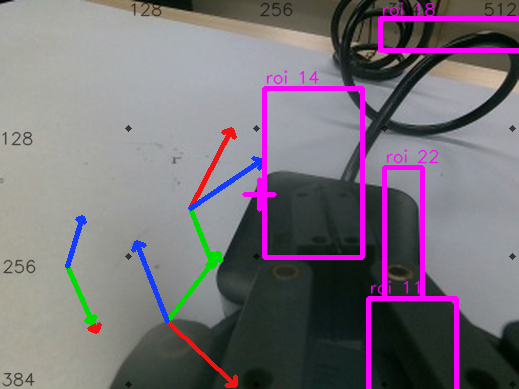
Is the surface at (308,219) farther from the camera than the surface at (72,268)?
no
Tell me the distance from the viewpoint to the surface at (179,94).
The camera is 0.307 m from the surface at (179,94).
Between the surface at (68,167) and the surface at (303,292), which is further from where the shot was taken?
That's the surface at (68,167).
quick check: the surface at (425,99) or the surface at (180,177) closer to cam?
Looks like the surface at (180,177).
